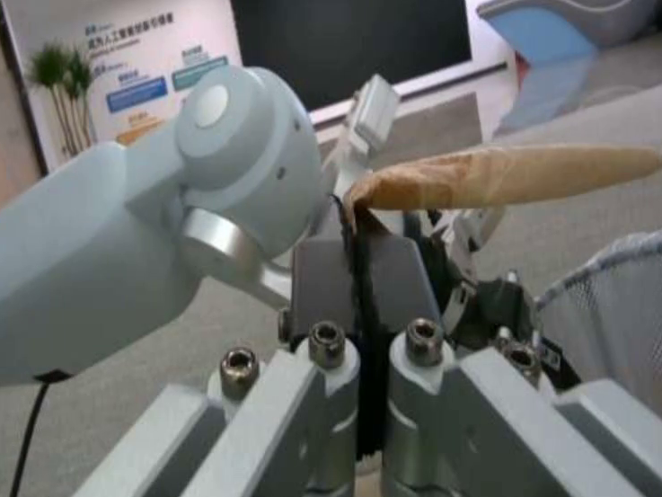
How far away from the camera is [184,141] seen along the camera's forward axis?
0.756 ft

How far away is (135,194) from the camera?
0.769 ft

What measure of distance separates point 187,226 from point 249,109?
58 millimetres

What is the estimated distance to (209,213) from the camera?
0.235m

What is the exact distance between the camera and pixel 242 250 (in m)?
0.242

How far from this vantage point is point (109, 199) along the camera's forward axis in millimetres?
236

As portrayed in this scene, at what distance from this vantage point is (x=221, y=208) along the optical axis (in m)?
0.234

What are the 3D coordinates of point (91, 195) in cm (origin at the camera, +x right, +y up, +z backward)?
(-13.5, 2.3, -23.9)

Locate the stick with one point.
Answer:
(507,175)

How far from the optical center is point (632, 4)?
5.349 meters

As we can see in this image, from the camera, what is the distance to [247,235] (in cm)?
24.4

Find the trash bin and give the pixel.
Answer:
(650, 328)

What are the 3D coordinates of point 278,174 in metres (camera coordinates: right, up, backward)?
(-0.029, 0.030, -0.237)
